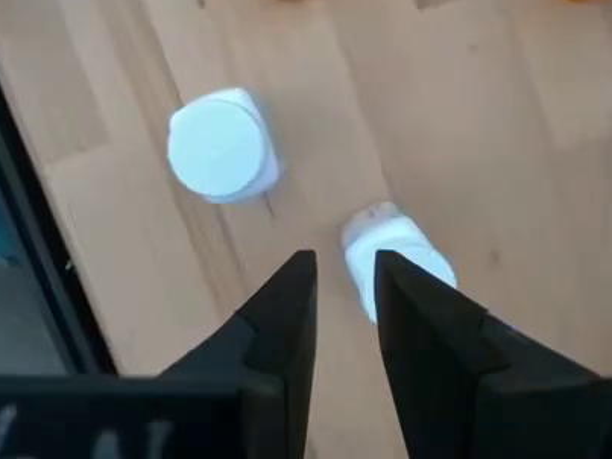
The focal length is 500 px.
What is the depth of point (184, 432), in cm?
3.6
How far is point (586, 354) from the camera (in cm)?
28.8
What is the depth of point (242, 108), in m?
0.196
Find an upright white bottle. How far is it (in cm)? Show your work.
Position in the image: (220, 146)
Opposite edges: (200, 96), (238, 200)
Span in the image = sqrt((238 - 200)**2 + (200 - 96)**2) = 111 px
True span ~ 4.4 cm
Depth = focal length * true span / span in the image = 500 * 4.4 / 111 = 19.8 cm
